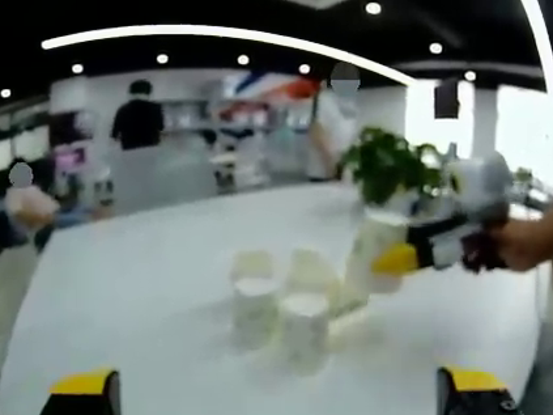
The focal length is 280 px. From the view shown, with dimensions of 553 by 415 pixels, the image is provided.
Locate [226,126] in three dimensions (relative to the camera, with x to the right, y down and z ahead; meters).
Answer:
(-0.946, -1.600, 5.228)

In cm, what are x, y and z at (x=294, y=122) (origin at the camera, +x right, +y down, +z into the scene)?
(39.1, -182.8, 577.7)

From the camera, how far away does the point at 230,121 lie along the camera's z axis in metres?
5.228

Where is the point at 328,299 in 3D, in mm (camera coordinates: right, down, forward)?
(74, 127, 371)

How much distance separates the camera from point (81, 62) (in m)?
3.365

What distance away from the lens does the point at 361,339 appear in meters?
0.347

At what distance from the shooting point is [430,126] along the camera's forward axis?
16.684ft

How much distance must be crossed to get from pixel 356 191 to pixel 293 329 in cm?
116.1

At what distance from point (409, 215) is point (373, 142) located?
0.277 metres

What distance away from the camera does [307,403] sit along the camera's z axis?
24.6 cm

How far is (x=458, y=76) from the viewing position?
13.784ft

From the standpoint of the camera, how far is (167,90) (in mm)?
4531

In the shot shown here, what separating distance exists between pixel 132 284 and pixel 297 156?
2.875 metres

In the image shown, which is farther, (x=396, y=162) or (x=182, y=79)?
(x=182, y=79)

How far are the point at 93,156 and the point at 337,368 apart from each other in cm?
314.9

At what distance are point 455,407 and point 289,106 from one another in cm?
619.7

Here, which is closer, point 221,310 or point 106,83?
point 221,310

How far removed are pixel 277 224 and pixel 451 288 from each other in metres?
0.527

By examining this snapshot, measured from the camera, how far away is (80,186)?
244.9 centimetres

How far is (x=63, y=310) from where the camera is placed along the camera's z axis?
380 mm

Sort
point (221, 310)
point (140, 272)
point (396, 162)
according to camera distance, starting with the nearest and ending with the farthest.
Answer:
point (221, 310), point (140, 272), point (396, 162)

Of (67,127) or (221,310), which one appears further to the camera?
(67,127)

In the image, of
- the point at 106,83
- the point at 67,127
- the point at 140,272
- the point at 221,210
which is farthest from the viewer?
the point at 106,83
